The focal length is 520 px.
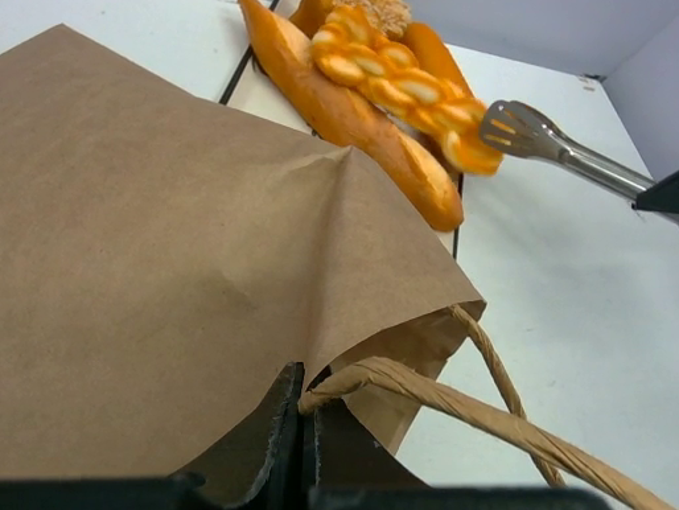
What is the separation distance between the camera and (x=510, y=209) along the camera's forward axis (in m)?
0.618

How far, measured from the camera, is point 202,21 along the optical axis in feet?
1.786

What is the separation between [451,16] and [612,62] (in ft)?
1.177

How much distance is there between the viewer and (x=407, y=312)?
5.36 inches

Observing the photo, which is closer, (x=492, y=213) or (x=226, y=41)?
(x=226, y=41)

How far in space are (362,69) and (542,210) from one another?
0.975ft

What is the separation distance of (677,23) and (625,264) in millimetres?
452

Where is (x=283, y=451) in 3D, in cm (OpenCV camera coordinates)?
(-0.9, 3.2, 8.2)

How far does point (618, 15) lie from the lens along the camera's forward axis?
0.801m

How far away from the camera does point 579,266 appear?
24.46 inches

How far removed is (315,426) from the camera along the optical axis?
0.305ft

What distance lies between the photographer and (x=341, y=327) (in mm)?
129

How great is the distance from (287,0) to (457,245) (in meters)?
0.339

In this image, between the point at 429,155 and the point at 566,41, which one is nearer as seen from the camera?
the point at 429,155

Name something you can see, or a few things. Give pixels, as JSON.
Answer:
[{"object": "cord handle", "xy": [534, 443]}]

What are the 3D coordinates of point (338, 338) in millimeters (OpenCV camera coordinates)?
(0, 21, 126)

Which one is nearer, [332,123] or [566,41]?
[332,123]

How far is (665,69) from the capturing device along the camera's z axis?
0.847 m
